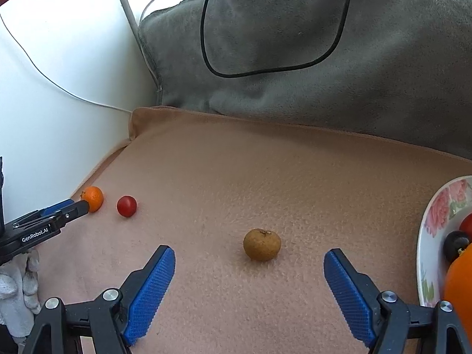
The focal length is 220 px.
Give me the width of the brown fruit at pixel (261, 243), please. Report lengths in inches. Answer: 1.1 in
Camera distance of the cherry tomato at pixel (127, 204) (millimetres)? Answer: 234 mm
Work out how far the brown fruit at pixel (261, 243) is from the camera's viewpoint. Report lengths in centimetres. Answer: 15.7 cm
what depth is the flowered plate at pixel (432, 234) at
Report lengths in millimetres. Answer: 116 mm
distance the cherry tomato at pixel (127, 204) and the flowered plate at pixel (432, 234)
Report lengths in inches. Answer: 11.6 in
